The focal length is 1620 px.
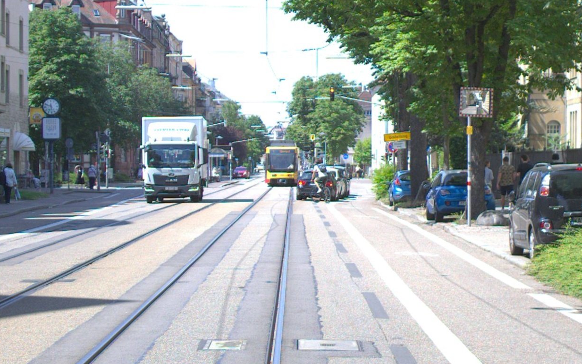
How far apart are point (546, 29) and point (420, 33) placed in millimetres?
11202

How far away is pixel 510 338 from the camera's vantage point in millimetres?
15121

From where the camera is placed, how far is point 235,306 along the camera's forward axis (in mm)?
17586

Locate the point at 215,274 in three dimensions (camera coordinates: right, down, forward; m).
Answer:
(-1.06, 1.28, 22.60)

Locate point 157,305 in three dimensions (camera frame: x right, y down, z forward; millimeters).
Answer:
(-1468, 1344, 17765)

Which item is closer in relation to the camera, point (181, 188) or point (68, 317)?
point (68, 317)

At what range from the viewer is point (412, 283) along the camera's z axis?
21510 millimetres

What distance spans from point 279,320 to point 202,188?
50.9 m

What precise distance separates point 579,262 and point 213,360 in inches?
424

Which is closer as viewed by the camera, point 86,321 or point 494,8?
point 86,321

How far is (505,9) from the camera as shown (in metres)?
42.8

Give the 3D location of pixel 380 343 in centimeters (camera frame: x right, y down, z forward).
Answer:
(79, 142, 1428)

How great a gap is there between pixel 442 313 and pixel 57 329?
436cm

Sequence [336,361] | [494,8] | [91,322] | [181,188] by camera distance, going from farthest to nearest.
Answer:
[181,188] > [494,8] > [91,322] > [336,361]

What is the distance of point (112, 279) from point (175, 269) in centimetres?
230

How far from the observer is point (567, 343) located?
579 inches

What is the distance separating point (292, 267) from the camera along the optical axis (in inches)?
952

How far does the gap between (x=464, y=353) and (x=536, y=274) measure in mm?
11276

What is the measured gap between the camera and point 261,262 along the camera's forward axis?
81.9 ft

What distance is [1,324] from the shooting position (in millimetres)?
15534

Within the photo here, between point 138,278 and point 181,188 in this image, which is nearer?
point 138,278

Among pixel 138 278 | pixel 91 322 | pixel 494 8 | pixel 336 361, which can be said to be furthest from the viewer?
pixel 494 8

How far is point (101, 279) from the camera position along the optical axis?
21.5 meters
